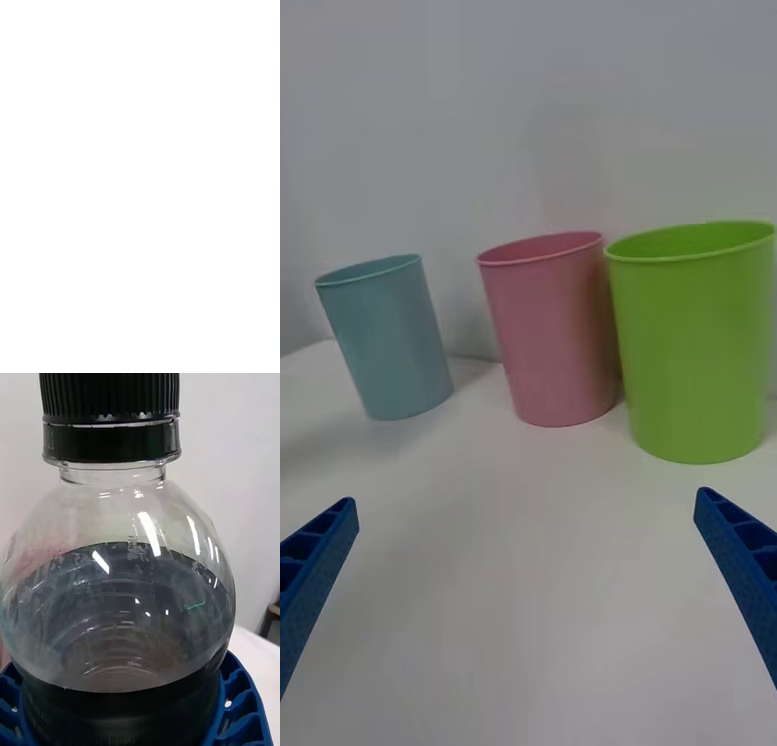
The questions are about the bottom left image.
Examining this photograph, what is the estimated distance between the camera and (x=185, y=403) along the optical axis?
64.0 centimetres

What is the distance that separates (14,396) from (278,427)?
0.81 metres

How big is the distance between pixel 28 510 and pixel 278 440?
82.1 centimetres

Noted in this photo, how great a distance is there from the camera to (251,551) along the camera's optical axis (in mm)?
1149

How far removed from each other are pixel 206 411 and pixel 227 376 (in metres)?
0.09

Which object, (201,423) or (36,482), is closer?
(36,482)

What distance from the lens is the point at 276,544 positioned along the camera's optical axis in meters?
1.31

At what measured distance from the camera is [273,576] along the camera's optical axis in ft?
4.69

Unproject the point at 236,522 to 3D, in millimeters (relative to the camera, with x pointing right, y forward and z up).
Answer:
(291, 989, 114)

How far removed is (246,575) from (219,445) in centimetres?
57.2

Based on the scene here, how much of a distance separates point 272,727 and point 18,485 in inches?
22.51

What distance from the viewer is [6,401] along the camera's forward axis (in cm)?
41.0

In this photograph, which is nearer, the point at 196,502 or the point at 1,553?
the point at 1,553

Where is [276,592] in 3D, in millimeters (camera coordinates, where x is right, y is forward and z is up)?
(640, 1536, -154)

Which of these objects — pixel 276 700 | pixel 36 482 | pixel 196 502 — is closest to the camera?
pixel 36 482

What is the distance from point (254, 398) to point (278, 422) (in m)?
0.17

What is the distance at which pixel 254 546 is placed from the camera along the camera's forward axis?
3.814ft

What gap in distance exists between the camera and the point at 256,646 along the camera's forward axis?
0.84 m

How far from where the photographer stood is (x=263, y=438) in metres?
0.92

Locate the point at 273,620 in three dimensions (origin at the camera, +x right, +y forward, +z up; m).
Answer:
(0.638, 1.573, -0.290)

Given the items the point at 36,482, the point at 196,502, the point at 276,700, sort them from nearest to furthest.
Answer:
the point at 36,482 → the point at 276,700 → the point at 196,502

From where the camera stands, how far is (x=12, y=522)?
18.86 inches
